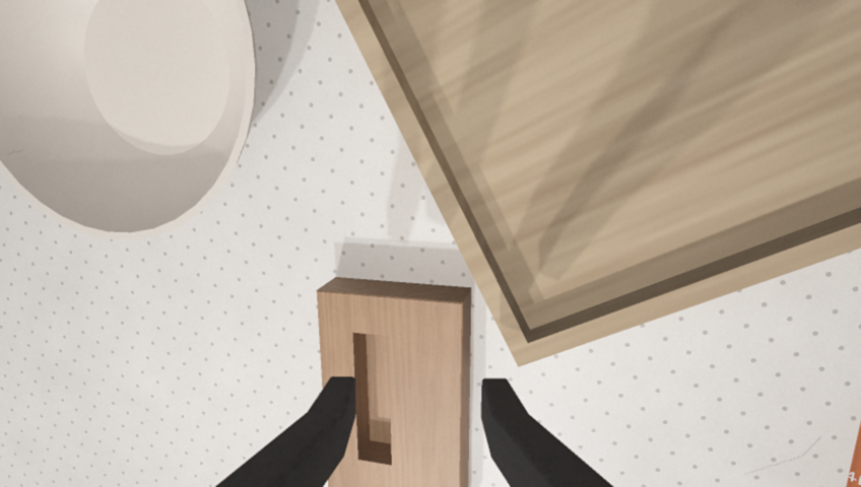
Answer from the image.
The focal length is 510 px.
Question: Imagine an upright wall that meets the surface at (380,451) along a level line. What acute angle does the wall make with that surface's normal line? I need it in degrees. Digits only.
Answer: 90

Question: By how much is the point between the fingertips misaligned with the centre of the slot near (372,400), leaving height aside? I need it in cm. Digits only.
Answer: 3.5

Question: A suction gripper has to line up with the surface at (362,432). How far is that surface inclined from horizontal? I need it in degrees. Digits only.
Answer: 90

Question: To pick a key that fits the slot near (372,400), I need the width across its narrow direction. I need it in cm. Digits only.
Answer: 1.5

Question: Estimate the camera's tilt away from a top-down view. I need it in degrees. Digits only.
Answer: 20

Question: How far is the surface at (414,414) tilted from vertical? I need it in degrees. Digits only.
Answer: 90

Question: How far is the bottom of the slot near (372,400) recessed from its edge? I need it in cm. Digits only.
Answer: 1.3

